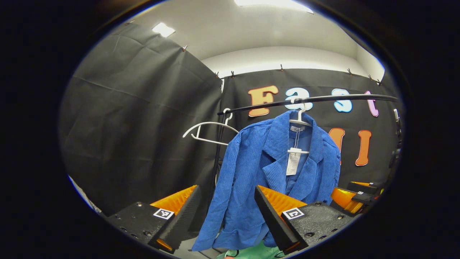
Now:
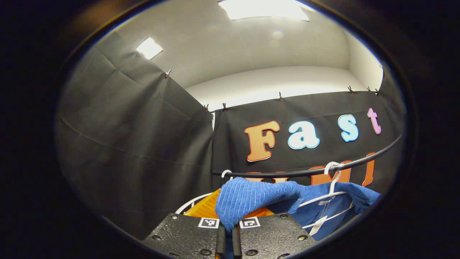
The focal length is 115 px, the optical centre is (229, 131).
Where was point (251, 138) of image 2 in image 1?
[253, 97]
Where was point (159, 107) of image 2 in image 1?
[177, 71]
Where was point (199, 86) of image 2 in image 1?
[212, 58]
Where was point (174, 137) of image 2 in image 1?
[189, 94]
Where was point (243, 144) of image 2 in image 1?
[246, 103]
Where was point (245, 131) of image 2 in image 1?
[249, 92]
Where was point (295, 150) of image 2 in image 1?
[289, 109]
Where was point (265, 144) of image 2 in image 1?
[264, 102]
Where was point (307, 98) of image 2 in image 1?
[305, 70]
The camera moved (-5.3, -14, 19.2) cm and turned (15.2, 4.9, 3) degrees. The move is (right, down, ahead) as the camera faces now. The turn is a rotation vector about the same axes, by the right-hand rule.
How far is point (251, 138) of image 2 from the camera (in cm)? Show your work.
Match in image 1: (253, 97)
Lens distortion: too large to triangulate
Depth by eye ≈ 90.3 cm
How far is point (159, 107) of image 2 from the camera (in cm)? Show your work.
Match in image 1: (177, 71)
Lens distortion: too large to triangulate
Depth by eye ≈ 62.6 cm
